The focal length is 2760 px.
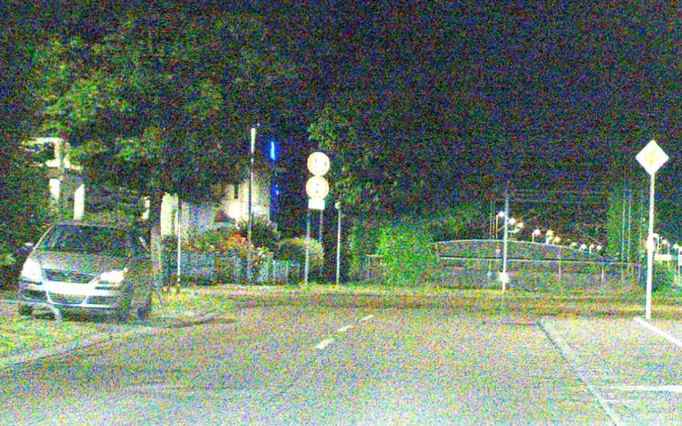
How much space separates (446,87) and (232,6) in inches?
1051

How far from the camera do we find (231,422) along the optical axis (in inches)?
792

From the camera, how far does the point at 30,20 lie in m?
29.4

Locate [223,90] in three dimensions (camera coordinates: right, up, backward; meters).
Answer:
(-2.01, 2.10, -47.62)

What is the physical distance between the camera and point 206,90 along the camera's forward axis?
48.0 meters

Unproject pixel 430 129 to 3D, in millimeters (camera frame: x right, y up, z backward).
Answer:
(2425, 2245, -74743)

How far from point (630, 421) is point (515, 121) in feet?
184

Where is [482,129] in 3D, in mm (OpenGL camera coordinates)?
(3879, 2270, -75674)

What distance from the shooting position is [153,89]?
4759cm

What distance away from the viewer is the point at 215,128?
48519mm

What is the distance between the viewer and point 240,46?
4694 centimetres

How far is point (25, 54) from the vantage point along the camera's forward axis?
30225 mm

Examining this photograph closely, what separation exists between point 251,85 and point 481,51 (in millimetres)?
28767

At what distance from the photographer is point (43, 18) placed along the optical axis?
96.8 feet

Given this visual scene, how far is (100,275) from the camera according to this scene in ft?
132
